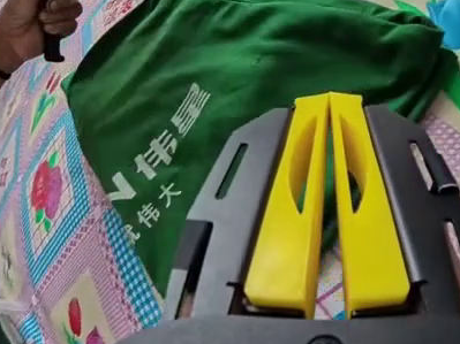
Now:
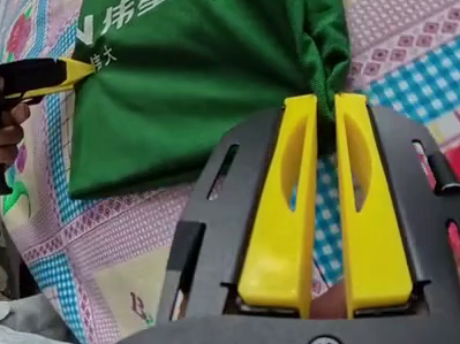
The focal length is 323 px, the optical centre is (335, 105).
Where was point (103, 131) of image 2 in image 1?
hidden
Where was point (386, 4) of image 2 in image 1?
out of view
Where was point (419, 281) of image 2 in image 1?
on the gripper
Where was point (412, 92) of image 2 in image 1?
out of view
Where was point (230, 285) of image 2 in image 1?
on the gripper
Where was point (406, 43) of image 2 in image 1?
out of view
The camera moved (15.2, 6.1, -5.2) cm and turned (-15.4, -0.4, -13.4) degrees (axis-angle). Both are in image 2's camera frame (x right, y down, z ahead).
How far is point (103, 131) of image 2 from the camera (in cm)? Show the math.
In image 1: hidden, so can't triangulate
Depth ≈ 26.6 cm
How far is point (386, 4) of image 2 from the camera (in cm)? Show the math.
In image 1: out of view, so can't triangulate
Depth ≈ 22.2 cm
